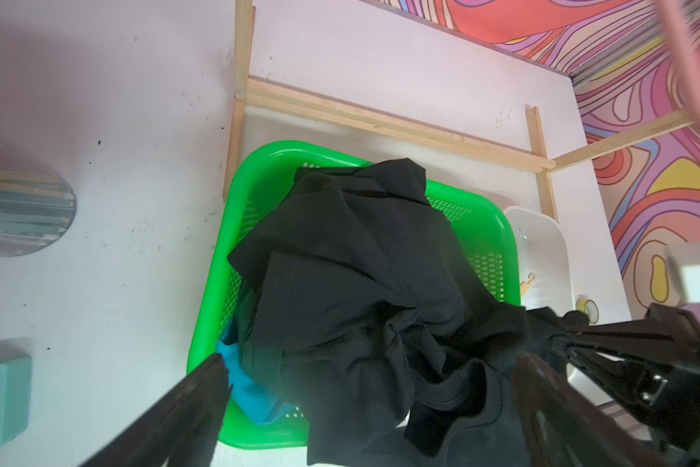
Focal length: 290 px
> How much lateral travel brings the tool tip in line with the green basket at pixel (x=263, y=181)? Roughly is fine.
11 cm to the left
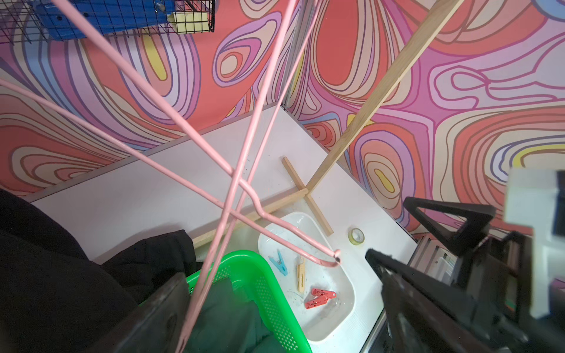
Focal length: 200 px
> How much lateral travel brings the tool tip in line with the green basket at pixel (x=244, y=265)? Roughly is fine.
8 cm to the left
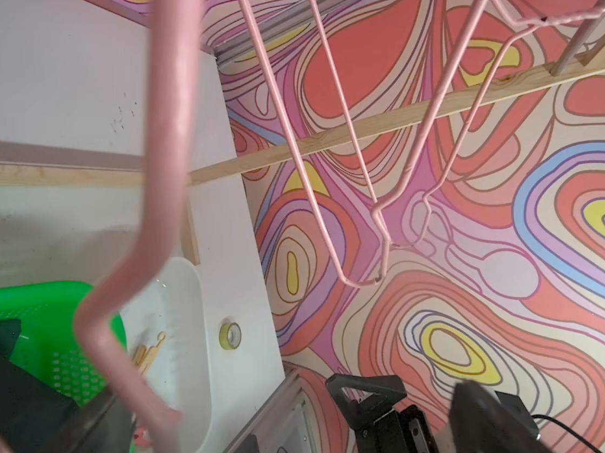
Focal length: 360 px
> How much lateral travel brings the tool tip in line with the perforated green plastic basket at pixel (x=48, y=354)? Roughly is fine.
26 cm to the left
